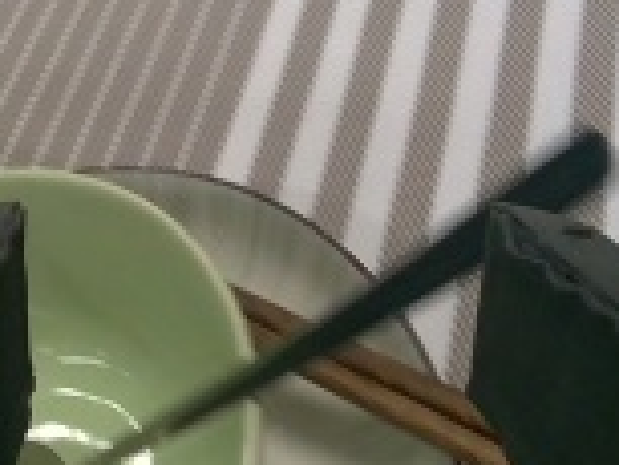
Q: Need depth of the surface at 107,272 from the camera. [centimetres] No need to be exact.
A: approximately 20 centimetres
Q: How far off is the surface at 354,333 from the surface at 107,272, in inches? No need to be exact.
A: approximately 3 inches
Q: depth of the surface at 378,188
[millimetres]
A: approximately 267 millimetres
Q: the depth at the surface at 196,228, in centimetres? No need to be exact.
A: approximately 24 centimetres
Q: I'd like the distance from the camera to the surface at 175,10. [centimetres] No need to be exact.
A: approximately 32 centimetres
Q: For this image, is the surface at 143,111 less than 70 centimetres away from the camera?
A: yes
